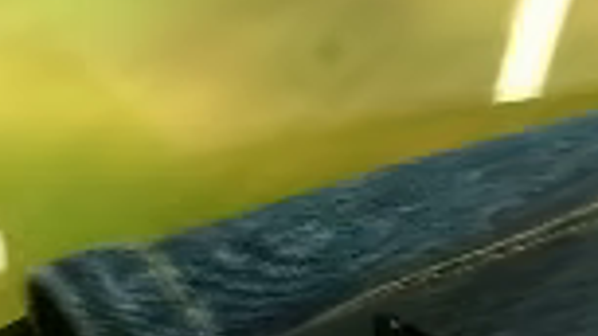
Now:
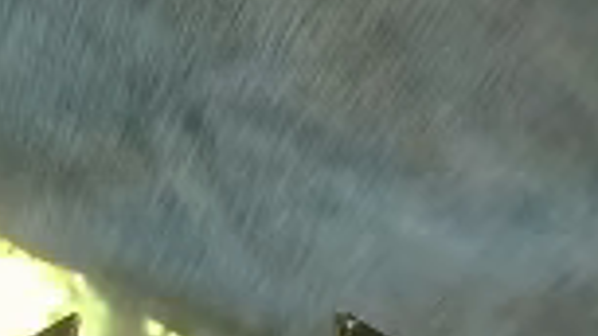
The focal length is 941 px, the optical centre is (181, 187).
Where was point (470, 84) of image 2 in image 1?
out of view
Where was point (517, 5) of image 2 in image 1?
out of view
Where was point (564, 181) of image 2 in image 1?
out of view
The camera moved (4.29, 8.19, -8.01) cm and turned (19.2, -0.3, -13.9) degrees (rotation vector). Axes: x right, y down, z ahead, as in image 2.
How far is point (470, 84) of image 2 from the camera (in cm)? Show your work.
In image 1: out of view, so can't triangulate
Depth ≈ 29.4 cm
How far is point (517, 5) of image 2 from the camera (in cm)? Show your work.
In image 1: out of view, so can't triangulate
Depth ≈ 29.7 cm
